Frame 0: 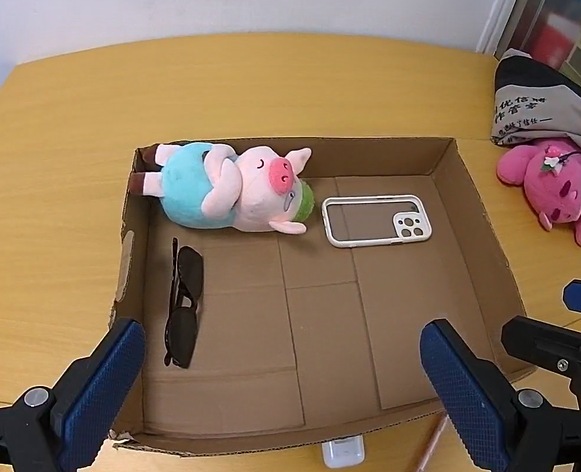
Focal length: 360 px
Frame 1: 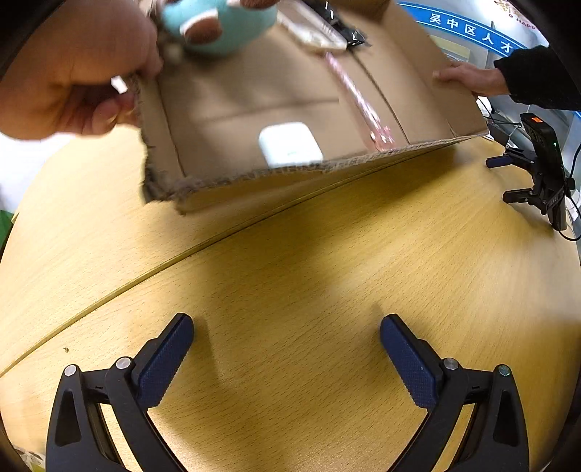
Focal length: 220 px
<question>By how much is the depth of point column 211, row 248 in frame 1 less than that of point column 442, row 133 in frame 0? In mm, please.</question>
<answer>477 mm.</answer>
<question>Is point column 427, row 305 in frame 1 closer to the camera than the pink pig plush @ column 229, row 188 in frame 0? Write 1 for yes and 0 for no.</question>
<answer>1</answer>
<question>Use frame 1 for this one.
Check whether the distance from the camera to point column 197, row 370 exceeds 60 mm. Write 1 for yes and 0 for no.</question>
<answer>1</answer>
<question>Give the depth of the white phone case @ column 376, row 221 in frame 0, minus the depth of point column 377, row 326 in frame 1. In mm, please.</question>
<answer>362 mm.</answer>
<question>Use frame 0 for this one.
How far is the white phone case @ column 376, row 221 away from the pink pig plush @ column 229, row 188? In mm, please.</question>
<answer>214 mm.</answer>
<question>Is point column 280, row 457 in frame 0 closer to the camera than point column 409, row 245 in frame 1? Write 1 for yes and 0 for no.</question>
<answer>0</answer>
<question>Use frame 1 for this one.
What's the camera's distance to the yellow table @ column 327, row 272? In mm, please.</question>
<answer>138 mm.</answer>
